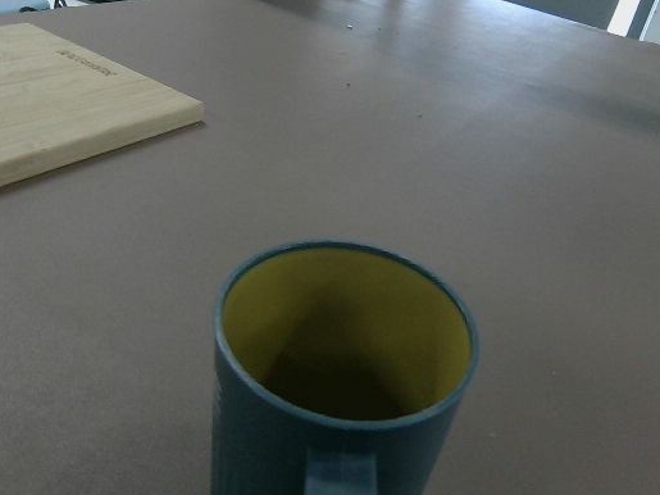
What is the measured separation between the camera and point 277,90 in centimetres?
59.8

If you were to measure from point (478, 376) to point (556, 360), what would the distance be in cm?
5.2

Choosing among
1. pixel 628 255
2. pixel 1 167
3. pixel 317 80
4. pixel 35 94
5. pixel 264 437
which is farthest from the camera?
pixel 317 80

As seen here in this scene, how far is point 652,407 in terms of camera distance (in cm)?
30.8

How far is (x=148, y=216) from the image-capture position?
1.256 feet

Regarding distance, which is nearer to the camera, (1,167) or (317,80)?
(1,167)

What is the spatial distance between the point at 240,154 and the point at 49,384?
0.250m

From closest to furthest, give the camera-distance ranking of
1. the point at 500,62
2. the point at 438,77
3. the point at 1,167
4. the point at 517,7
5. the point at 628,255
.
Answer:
the point at 1,167, the point at 628,255, the point at 438,77, the point at 500,62, the point at 517,7

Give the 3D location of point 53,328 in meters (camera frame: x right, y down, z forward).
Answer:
(-0.132, 0.039, 0.293)

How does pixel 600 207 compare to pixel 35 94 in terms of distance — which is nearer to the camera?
pixel 35 94

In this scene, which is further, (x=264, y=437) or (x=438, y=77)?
(x=438, y=77)

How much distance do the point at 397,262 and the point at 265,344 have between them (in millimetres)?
57

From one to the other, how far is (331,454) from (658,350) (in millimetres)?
275

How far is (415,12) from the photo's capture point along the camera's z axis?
1.008m

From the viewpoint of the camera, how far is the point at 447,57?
80.8 centimetres

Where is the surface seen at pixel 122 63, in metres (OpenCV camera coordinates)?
(-0.204, -0.181, 0.592)

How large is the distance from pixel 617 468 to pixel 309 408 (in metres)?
0.148

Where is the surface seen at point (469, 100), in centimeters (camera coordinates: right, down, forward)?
(15.9, -16.8, 66.8)

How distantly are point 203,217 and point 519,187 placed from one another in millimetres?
270

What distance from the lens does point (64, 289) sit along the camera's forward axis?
1.039 feet

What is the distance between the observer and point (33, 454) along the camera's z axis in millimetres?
238

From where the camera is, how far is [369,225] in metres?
0.415

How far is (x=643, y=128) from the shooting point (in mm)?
687
